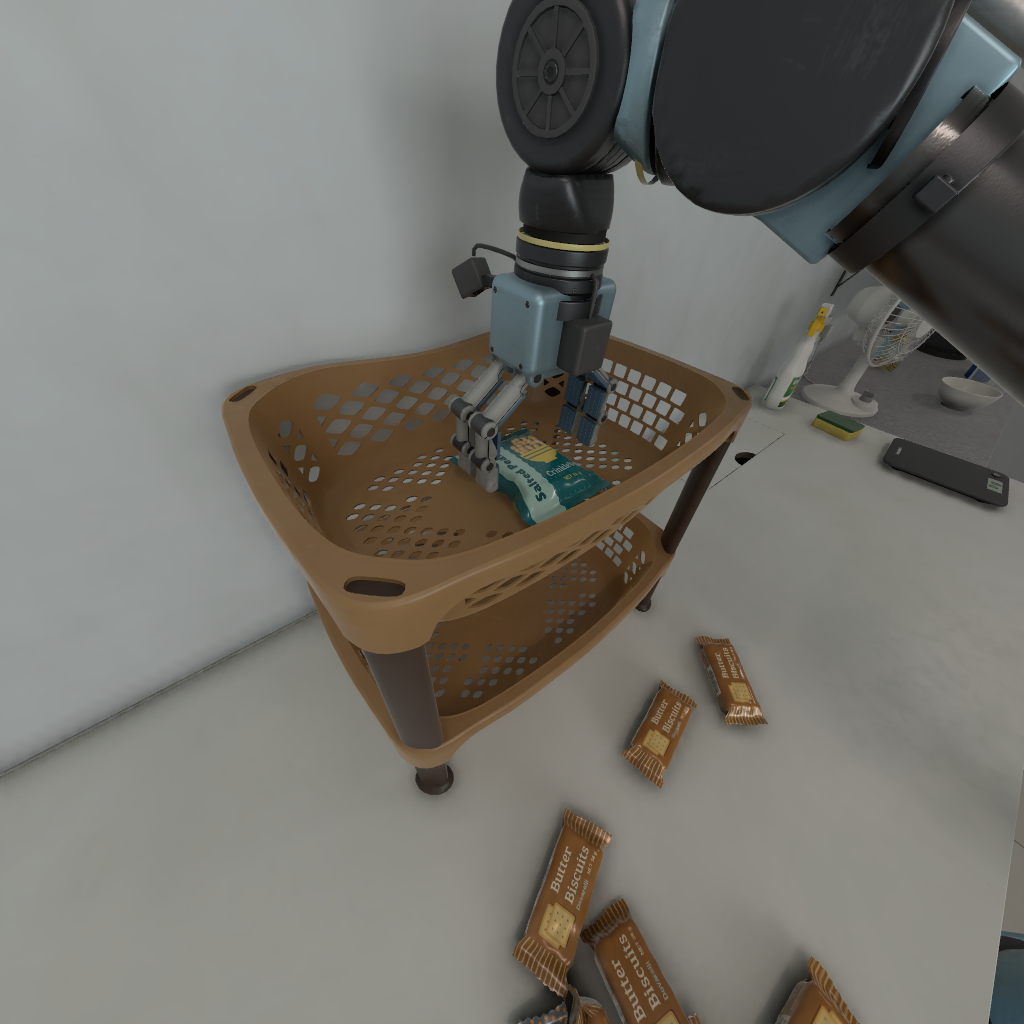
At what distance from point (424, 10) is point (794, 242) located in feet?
1.06

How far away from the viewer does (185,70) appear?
234mm

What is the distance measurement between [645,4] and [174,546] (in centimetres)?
51.1

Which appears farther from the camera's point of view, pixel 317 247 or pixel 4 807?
pixel 4 807

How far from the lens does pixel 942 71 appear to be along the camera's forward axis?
0.16 metres

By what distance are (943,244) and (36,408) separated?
0.53m

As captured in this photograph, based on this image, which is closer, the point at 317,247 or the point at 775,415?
the point at 317,247

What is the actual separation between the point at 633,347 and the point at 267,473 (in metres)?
0.39

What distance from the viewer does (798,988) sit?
1.011 feet

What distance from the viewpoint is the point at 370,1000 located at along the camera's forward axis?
0.30 metres

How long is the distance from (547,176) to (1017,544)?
1.11 metres

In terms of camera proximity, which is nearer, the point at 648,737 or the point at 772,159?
the point at 772,159

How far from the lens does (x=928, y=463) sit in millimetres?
899

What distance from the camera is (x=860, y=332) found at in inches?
44.28

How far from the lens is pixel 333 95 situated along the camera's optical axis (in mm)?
280

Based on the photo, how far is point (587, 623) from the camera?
0.53 m

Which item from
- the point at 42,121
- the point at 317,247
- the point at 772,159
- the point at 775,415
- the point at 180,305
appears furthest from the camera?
the point at 775,415

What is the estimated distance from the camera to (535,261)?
24.9cm

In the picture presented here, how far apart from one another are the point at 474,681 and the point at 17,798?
1.503 feet

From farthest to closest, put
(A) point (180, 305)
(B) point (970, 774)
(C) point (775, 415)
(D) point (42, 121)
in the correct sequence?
1. (C) point (775, 415)
2. (B) point (970, 774)
3. (A) point (180, 305)
4. (D) point (42, 121)

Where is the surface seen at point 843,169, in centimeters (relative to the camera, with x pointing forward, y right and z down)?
(17.1, 14.8, -15.3)

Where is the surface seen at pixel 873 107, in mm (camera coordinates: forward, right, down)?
(139, 132, -147)

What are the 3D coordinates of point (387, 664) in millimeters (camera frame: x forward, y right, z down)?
(216, -70, 86)
